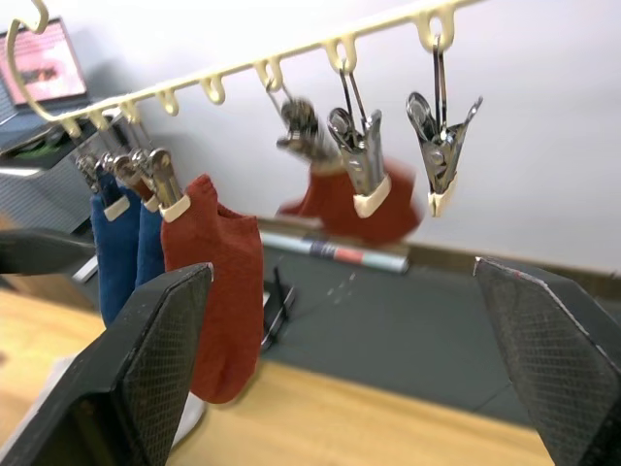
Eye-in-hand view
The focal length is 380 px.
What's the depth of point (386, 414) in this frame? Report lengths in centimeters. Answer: 33.5
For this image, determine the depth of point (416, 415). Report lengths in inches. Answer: 13.0
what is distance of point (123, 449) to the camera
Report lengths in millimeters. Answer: 62
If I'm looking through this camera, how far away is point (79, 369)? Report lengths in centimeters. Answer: 6.1
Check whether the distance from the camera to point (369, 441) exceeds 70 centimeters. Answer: No
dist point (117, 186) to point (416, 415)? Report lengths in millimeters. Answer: 305
